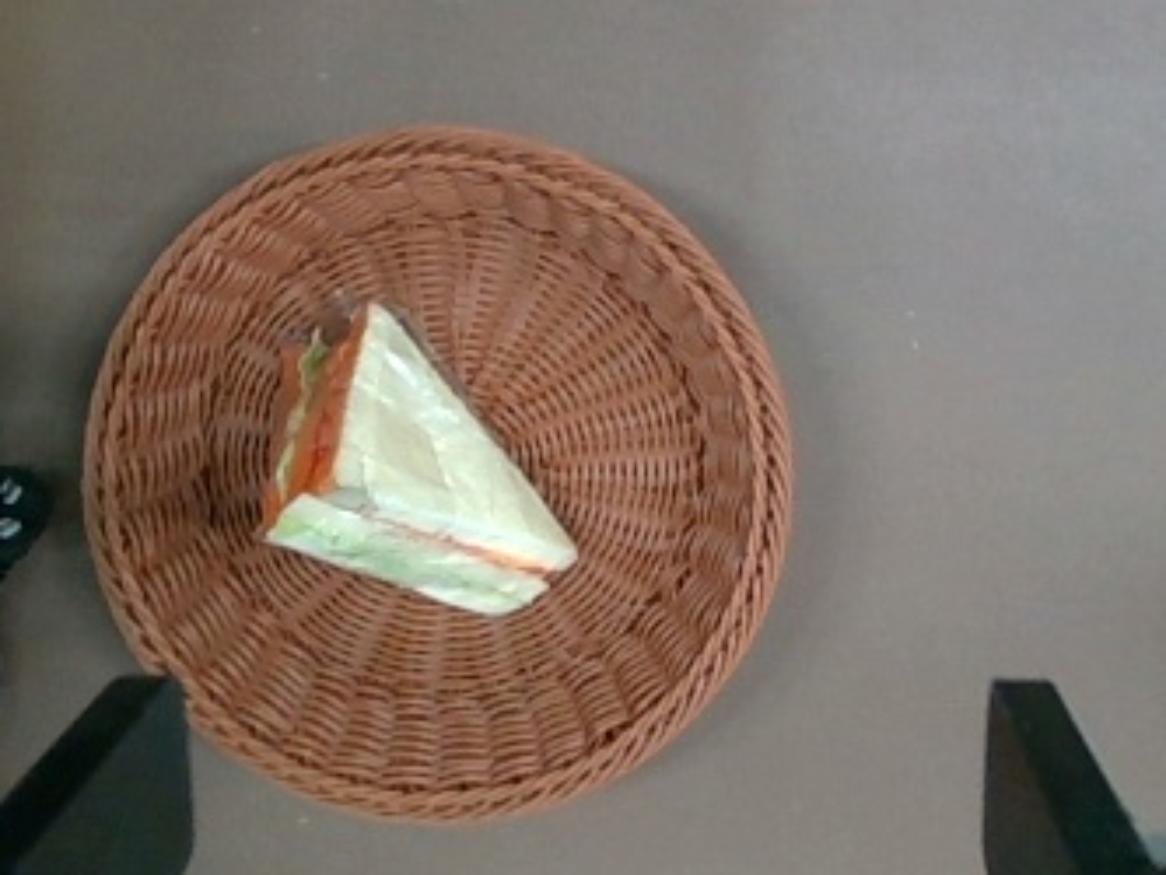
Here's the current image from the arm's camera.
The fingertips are 45.5 cm off the table.
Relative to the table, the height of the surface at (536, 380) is 1.8 cm.
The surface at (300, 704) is 2.8 cm above the table.
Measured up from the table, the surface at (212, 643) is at 3.5 cm.
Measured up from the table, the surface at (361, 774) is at 4.3 cm.
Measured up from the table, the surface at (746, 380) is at 5.8 cm.
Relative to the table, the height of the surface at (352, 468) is 12.7 cm.
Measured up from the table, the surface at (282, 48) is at 0.0 cm.
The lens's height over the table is 61.5 cm.
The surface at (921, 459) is 0.0 cm above the table.
